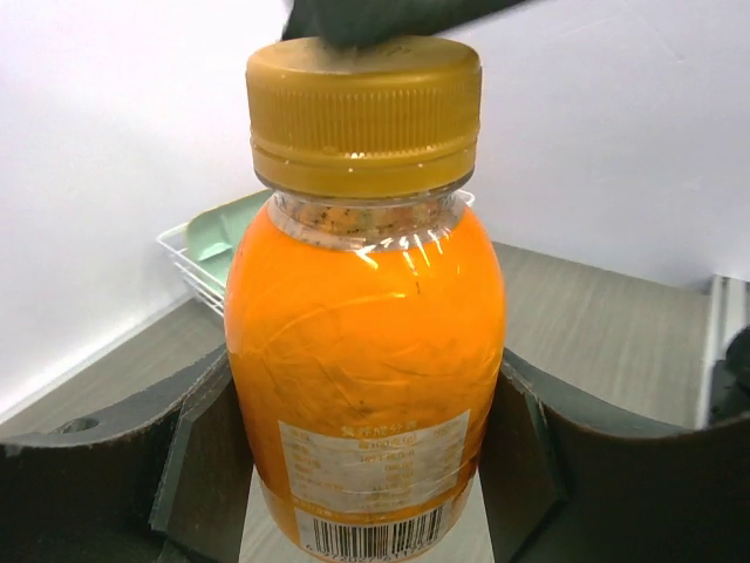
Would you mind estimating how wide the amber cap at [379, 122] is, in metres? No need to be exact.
0.02 metres.
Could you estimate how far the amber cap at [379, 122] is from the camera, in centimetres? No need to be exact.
7 centimetres.
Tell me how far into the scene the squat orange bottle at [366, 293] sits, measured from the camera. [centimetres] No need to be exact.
8 centimetres.
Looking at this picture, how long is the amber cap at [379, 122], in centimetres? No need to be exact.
4 centimetres.
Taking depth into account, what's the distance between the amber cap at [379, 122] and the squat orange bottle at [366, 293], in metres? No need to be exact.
0.03 metres.
